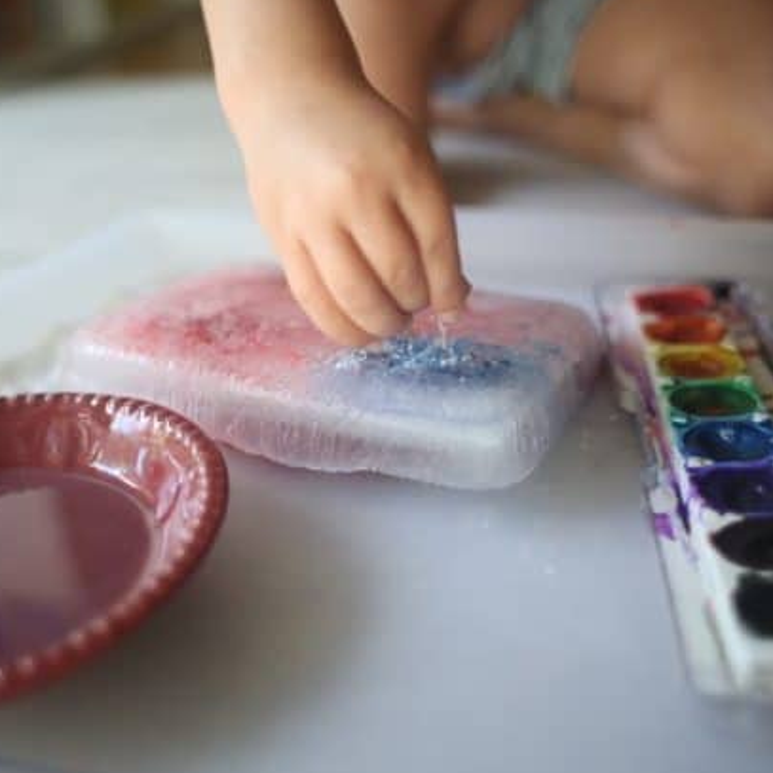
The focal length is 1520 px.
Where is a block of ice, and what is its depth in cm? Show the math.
Position in the image: (348, 390)
Edge pixels: (63, 352), (576, 401)
Apparent size = √((576 - 63)² + (401 - 352)²) = 515 px
Physical size ≈ 15.1 cm
Depth = focal length × physical size / apparent size = 1520 × 15.1 / 515 = 44.6 cm
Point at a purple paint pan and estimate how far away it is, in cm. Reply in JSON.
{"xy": [749, 489], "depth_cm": 39.9}
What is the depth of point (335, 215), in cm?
39.8
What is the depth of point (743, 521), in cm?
38.4
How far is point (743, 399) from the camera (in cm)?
43.8
